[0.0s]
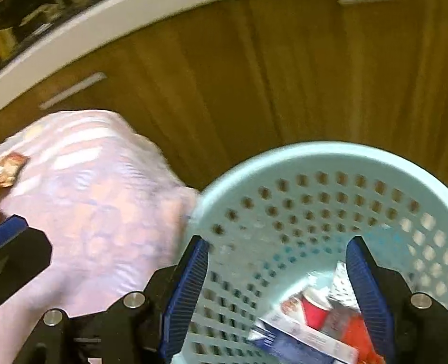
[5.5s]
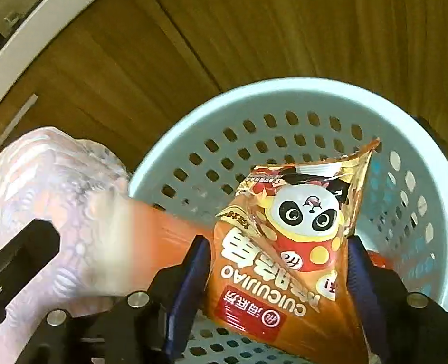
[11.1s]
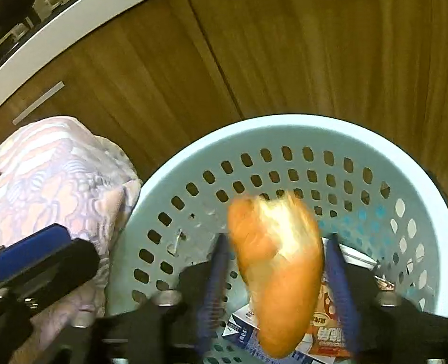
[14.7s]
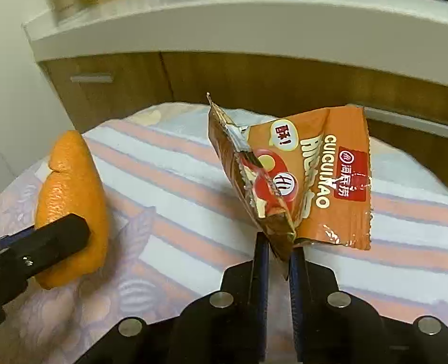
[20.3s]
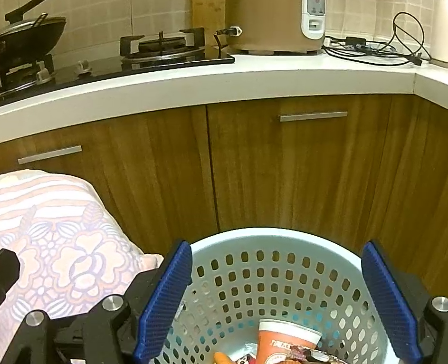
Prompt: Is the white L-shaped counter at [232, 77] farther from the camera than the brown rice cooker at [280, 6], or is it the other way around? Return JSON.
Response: {"estimate": "brown rice cooker"}

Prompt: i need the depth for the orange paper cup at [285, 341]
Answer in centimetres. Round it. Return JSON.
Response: {"estimate_cm": 37}

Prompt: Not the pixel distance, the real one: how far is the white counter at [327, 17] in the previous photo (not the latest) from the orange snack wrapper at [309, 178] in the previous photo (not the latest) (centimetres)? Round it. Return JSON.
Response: {"estimate_cm": 15}

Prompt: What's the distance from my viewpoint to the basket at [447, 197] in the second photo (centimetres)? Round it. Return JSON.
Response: {"estimate_cm": 13}

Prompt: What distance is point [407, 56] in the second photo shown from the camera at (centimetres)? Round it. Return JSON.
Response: {"estimate_cm": 52}

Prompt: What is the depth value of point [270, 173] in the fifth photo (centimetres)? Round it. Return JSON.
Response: {"estimate_cm": 58}

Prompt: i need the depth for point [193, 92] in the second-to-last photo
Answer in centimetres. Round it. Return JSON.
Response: {"estimate_cm": 34}

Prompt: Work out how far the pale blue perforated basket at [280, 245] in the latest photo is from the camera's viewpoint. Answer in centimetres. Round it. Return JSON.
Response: {"estimate_cm": 36}

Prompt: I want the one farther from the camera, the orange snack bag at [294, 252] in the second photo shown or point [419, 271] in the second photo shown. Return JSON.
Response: {"estimate": "point [419, 271] in the second photo shown"}

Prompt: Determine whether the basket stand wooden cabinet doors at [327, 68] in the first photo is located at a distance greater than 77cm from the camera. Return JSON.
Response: {"estimate": false}

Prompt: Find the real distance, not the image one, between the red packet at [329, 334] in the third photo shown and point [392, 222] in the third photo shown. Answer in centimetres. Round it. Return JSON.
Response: {"estimate_cm": 14}

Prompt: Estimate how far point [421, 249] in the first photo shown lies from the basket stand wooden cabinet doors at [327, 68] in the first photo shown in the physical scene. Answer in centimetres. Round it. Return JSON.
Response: {"estimate_cm": 32}

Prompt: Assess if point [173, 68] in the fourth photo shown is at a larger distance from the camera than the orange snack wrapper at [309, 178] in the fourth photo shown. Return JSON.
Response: {"estimate": true}

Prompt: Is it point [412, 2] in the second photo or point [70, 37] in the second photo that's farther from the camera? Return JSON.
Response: {"estimate": "point [412, 2] in the second photo"}

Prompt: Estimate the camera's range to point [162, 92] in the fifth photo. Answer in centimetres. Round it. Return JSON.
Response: {"estimate_cm": 45}

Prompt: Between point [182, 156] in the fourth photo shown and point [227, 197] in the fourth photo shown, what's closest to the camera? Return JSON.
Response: {"estimate": "point [227, 197] in the fourth photo shown"}

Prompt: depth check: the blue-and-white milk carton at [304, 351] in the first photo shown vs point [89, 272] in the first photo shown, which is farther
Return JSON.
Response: {"estimate": "blue-and-white milk carton at [304, 351] in the first photo shown"}

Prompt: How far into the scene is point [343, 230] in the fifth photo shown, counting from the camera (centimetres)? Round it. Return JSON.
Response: {"estimate_cm": 72}

